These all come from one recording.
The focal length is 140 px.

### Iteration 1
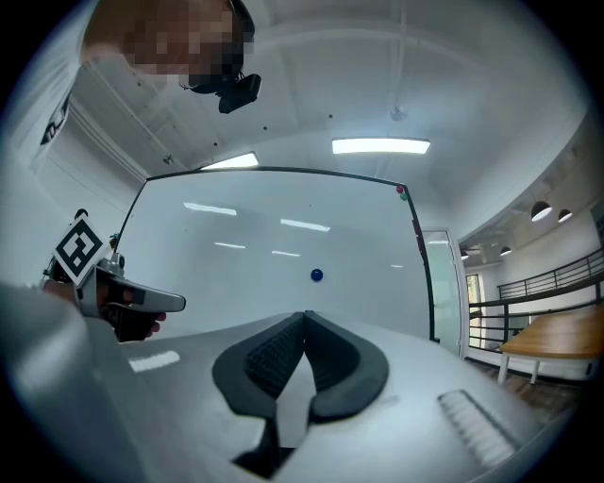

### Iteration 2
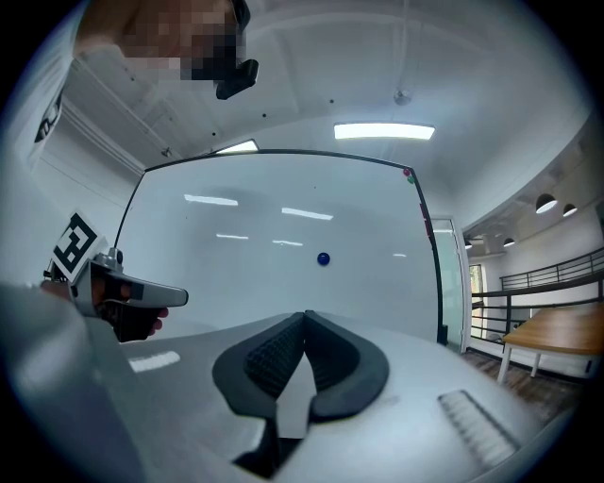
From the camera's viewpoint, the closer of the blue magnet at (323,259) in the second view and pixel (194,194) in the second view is the blue magnet at (323,259) in the second view.
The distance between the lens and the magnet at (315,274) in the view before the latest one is 34.2 cm.
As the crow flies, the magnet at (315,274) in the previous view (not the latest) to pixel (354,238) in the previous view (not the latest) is 15.3 cm.
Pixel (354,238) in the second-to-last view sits 38.7 cm from the camera.
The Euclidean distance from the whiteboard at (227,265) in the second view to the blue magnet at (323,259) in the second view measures 22.9 cm.
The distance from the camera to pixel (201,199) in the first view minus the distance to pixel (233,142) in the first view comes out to -172.8 cm.
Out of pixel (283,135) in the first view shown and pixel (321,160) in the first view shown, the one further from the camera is pixel (321,160) in the first view shown.
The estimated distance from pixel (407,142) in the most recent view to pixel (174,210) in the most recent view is 293.6 cm.
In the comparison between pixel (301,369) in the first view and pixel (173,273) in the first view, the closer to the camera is pixel (301,369) in the first view.
